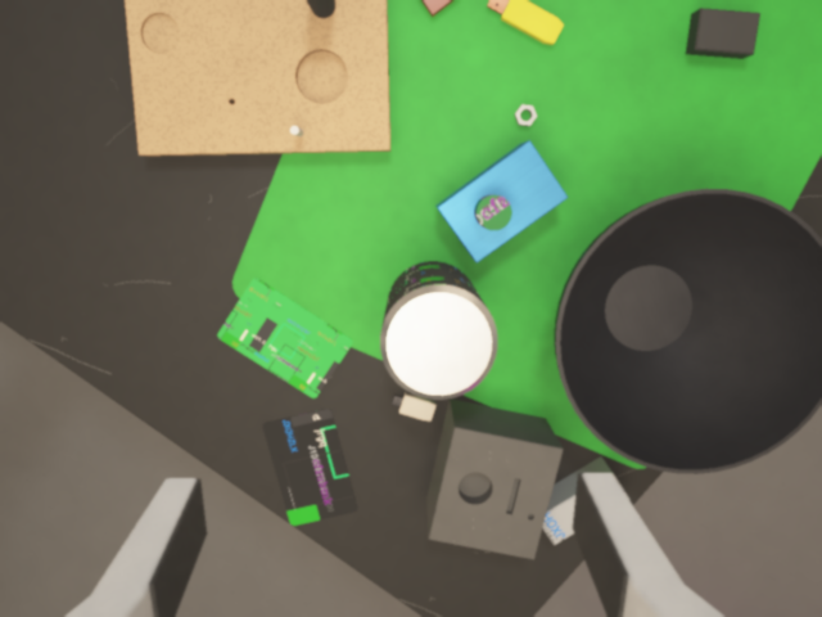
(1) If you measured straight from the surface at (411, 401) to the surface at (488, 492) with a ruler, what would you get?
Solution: 8.6 cm.
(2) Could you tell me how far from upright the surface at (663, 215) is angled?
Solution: 28 deg.
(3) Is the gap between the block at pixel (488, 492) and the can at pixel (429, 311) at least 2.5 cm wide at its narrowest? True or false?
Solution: True.
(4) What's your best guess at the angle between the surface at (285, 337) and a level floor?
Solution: 0 deg.
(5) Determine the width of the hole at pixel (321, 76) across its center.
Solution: 3.5 cm.
